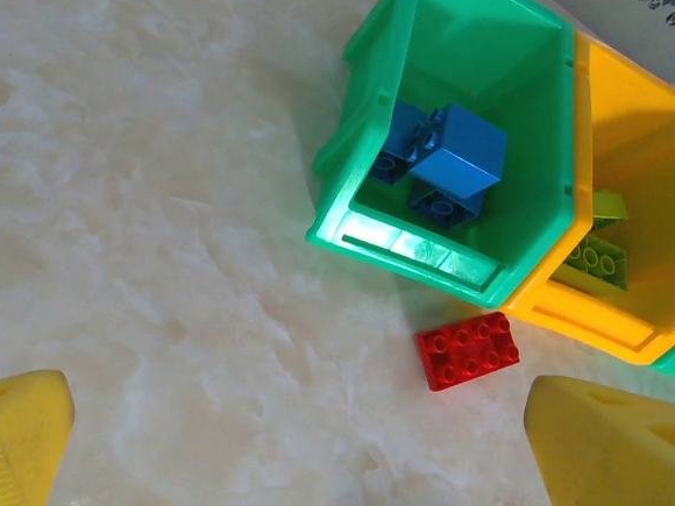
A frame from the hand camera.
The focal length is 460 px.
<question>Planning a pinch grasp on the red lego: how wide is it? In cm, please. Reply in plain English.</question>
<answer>Side to side, the width of the red lego is about 3.2 centimeters.</answer>
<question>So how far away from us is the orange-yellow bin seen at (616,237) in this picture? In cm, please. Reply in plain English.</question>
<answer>The orange-yellow bin seen at (616,237) has a depth from the camera of 33.3 centimeters.</answer>
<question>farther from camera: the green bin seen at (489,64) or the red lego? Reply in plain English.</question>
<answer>Given the green bin seen at (489,64) and the red lego, the farther one from the lens is the green bin.</answer>
